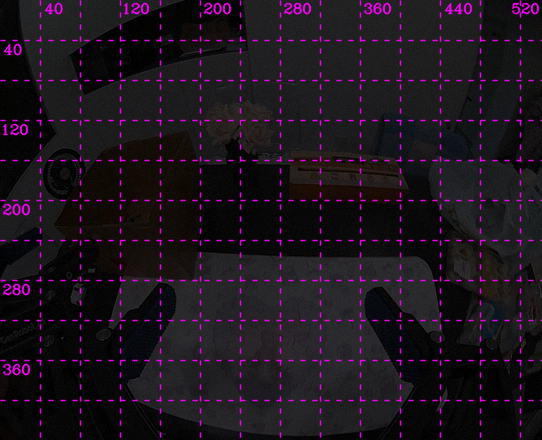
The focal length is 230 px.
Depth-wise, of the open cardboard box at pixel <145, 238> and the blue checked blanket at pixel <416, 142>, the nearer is the open cardboard box.
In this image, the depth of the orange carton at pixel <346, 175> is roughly 579 millimetres.
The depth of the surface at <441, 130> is 687 millimetres.
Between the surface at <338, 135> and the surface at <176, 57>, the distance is 1214 millimetres.
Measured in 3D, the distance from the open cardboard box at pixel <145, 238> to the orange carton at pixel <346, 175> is 497 millimetres.
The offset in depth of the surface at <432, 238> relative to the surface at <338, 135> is -873 millimetres.
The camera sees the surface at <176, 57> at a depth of 1128 millimetres.
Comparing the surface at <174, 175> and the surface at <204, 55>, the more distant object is the surface at <204, 55>.
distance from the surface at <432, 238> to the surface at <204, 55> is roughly 1403 millimetres
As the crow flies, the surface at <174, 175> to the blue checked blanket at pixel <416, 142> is 856 millimetres.
